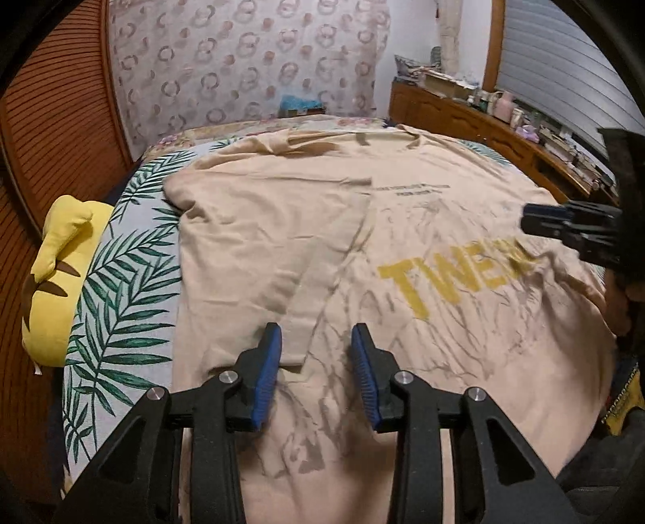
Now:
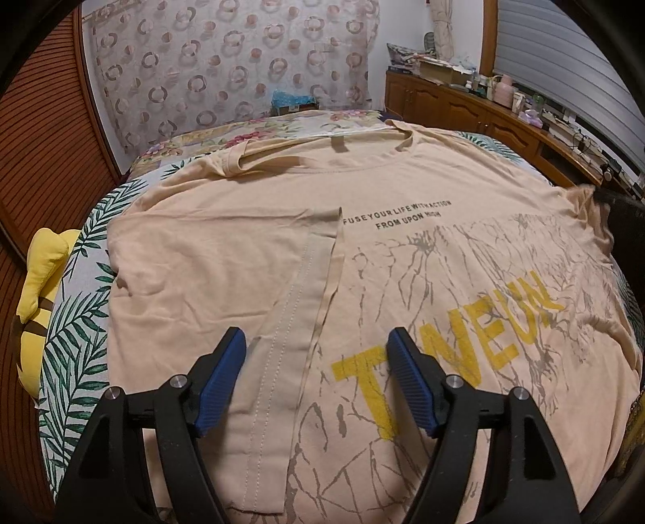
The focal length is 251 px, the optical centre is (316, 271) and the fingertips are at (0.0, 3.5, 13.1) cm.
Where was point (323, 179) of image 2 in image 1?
[353, 162]
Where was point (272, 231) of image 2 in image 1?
[322, 189]
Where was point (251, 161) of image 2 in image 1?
[296, 143]
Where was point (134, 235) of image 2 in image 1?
[198, 185]
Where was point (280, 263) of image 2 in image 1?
[332, 207]
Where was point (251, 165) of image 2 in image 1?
[297, 146]
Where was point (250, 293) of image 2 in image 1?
[312, 224]
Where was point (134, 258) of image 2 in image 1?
[205, 198]
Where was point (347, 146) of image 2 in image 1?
[368, 141]
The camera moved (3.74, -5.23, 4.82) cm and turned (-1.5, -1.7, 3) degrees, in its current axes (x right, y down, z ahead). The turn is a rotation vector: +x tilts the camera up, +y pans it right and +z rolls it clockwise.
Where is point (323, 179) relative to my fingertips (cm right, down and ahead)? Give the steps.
Match in image 1: (353, 162)
Lens distortion: too large to triangulate
Depth ≈ 20.6 cm
Right of the camera ≈ 0.6 cm
Down from the camera ≈ -7.9 cm
Offset = (right, down, depth) - fingertips = (0.6, -7.9, 20.6) - (0.0, 3.5, 13.1) = (0.6, -11.4, 7.5) cm
Between the fingers? no
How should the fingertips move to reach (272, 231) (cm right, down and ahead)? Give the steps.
Match in image 1: (322, 189)
Lens distortion: small
With the camera's turn undone = (322, 189) rotated by (1.5, 1.7, -3) degrees = (325, 181)
Shift in x = 325 - 272 = 53 px
Pixels from centre = 325 - 316 = 9 px
Depth = (focal length · move right - pixels from centre · move ahead) / shift = (251 · 3.74 - 9 · 4.82) / 53 = (938.74 - 43.38) / 53 = 895.36 / 53 = 16.9 cm
Right of the camera = (x - centre x) · depth / focal length = (272 - 316) · 16.9 / 251 = -3.0 cm
Down from the camera = (y - centre y) · depth / focal length = (231 - 271) · 16.9 / 251 = -2.7 cm
Offset = (right, down, depth) - fingertips = (-3.0, -2.7, 16.9) - (0.0, 3.5, 13.1) = (-3.0, -6.2, 3.8) cm
Between the fingers? no
